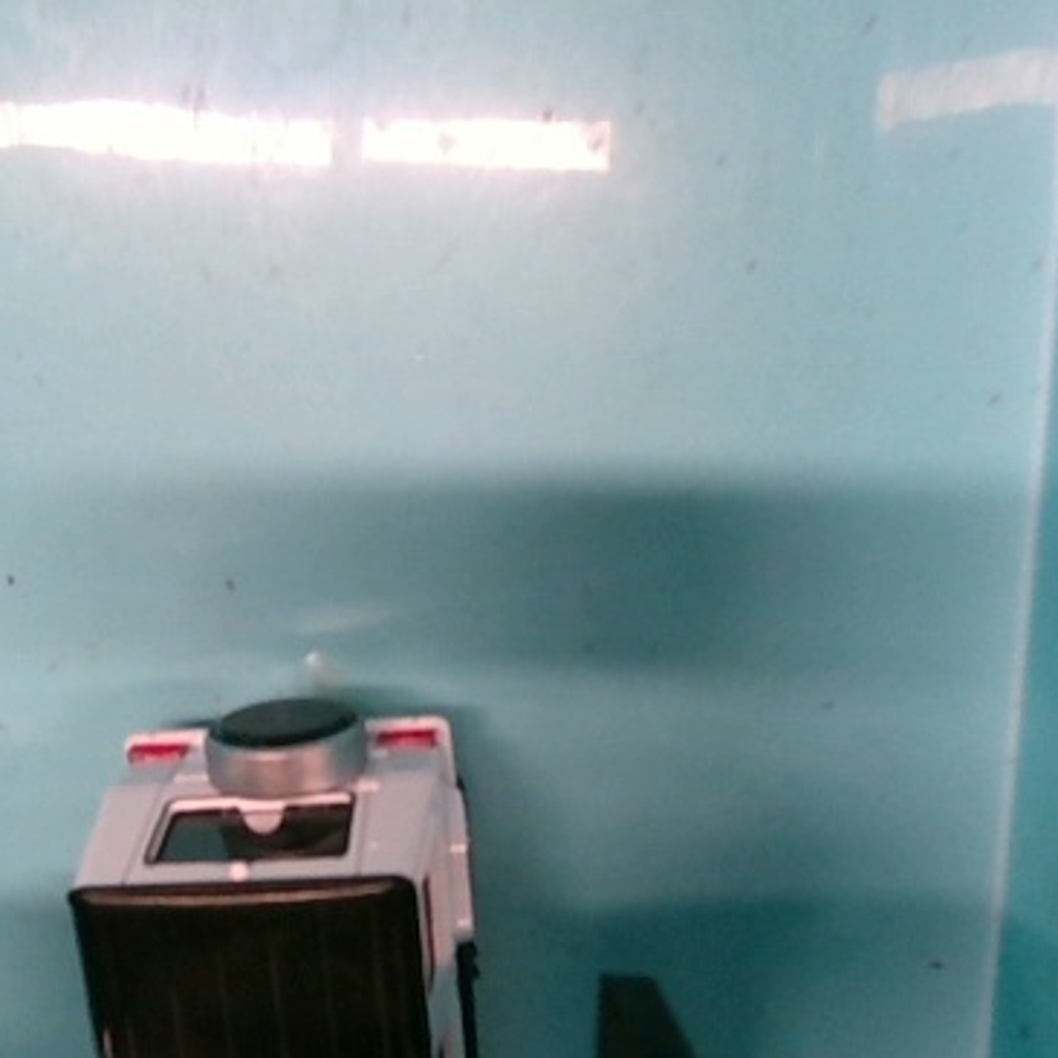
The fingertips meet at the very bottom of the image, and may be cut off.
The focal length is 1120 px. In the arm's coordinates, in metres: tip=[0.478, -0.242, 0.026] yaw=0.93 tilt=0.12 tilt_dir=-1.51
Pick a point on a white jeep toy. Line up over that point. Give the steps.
White jeep toy: at (290, 1044)
Going straight down, the gripper lands at: (294, 1007)
Gap right in the image: about 0.004 m
Gap up in the image: about 0.010 m, after correcting for the viewing angle (in raw pixels, the point is below the landing spot)
Image right, in the arm's axes = (cos(yaw), sin(yaw)) = (cos(0.93), sin(0.93)) = (0.598, 0.802)
Image up, in the arm's axes = (-sin(yaw), cos(yaw)) = (-0.802, 0.598)
Move = gap right * image right + gap up * image up = 0.004 * (0.598, 0.802) + 0.010 * (-0.802, 0.598) = (-0.006, 0.009) m
Target = tip + move = (0.478, -0.242) + (-0.006, 0.009) = (0.472, -0.233) m
Distance to move = sqrt((-0.006)^2 + 0.009^2) = 0.011 m
Lined up to begin with (within 0.02 m)? 0.011 < 0.02, so yes
